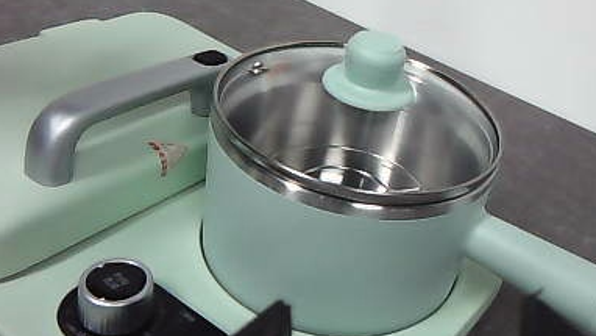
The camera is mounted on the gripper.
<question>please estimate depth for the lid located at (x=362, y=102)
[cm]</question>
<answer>35.1 centimetres</answer>
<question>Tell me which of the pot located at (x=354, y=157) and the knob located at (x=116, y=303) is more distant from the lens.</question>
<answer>The pot</answer>
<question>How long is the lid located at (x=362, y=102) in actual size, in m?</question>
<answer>0.152 metres</answer>
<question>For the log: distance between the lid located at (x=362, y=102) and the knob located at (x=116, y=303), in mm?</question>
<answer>148 millimetres</answer>
